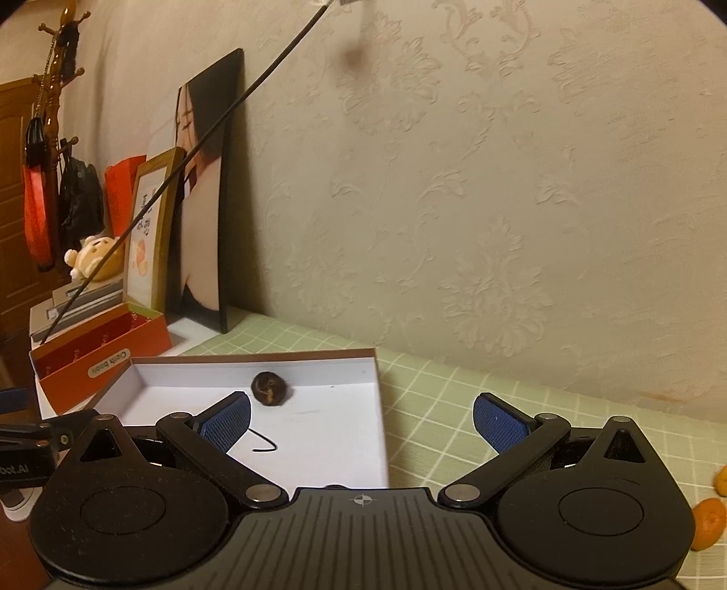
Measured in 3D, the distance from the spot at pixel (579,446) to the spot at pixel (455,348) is 355 mm.
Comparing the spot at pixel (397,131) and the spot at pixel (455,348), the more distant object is the spot at pixel (455,348).
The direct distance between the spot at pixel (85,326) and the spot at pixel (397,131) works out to 622 mm.
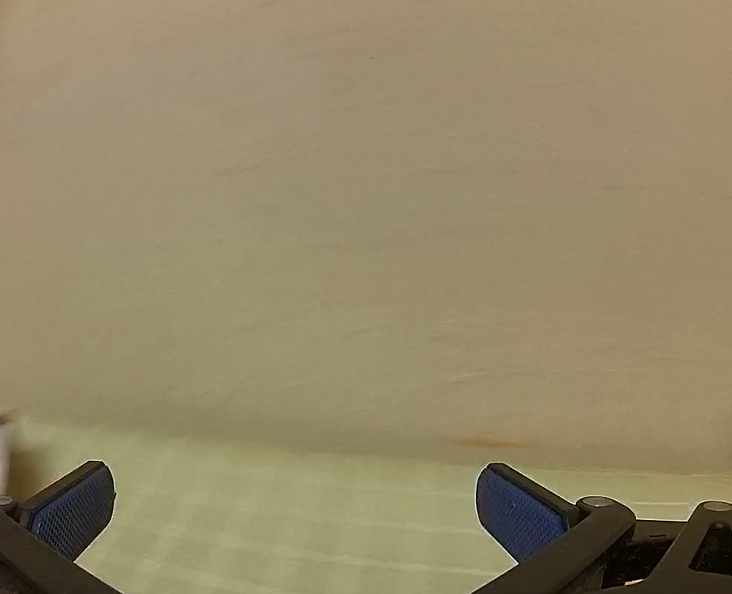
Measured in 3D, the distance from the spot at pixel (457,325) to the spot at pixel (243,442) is 199 mm.
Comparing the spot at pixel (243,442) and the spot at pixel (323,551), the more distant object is the spot at pixel (243,442).
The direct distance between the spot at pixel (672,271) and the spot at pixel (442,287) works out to 169 mm.
